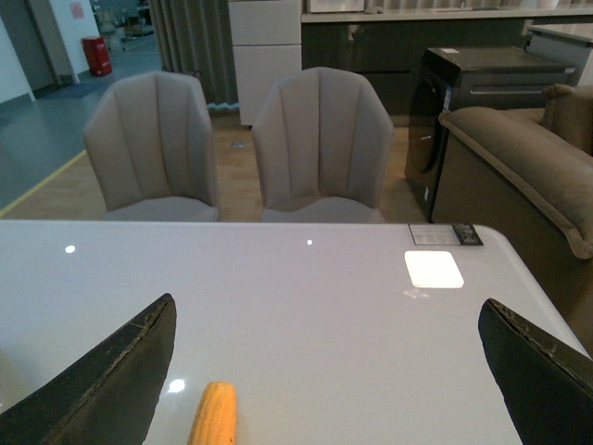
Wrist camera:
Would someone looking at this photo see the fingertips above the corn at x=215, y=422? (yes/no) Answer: Yes
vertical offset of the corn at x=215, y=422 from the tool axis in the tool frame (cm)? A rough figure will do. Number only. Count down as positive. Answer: 28
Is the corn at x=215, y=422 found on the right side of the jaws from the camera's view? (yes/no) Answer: No
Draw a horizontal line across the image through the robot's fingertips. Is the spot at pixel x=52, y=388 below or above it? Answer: Below
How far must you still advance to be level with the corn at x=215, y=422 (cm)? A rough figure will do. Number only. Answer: 14
